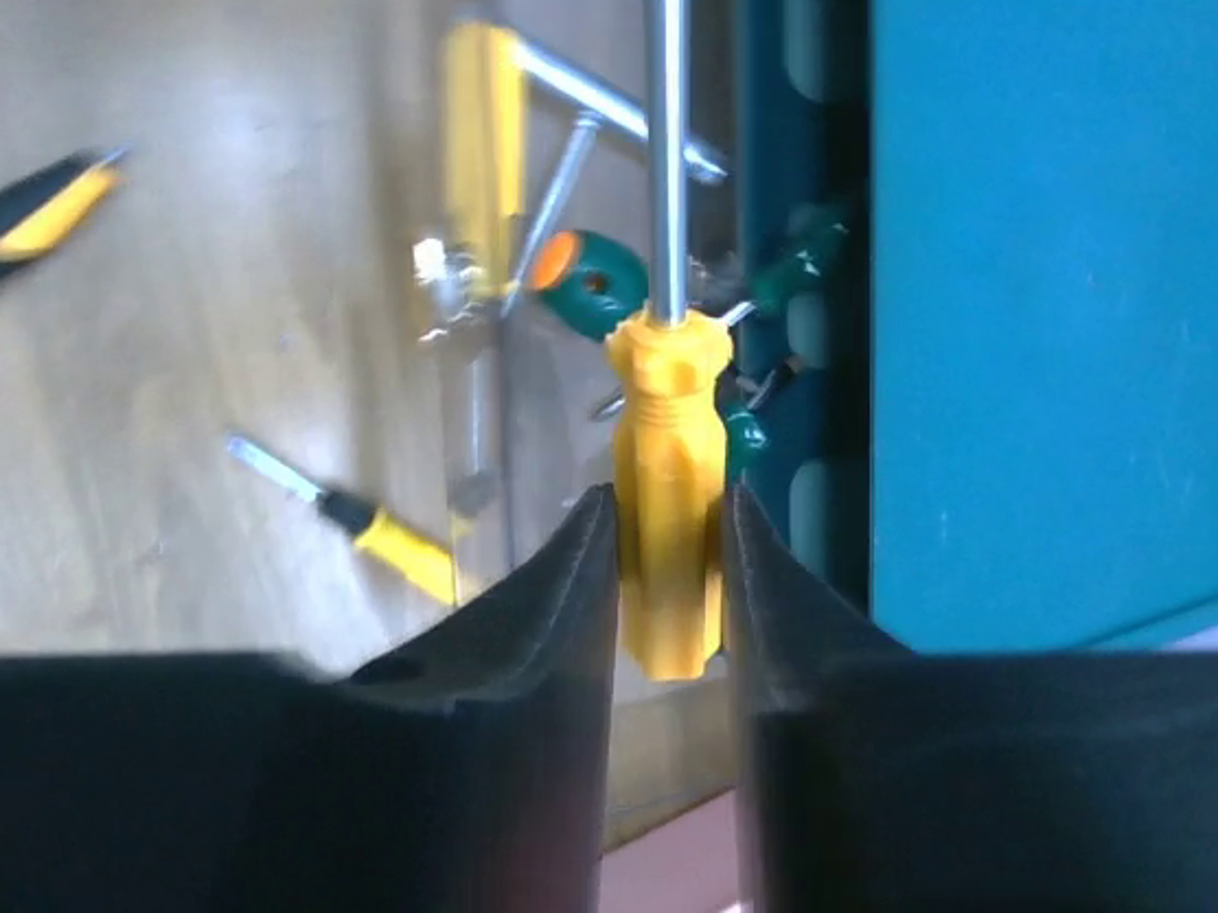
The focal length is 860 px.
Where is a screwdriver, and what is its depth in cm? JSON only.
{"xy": [47, 202], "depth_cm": 28.4}
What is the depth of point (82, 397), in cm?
30.5
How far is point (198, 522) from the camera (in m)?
0.33
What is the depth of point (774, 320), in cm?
33.4
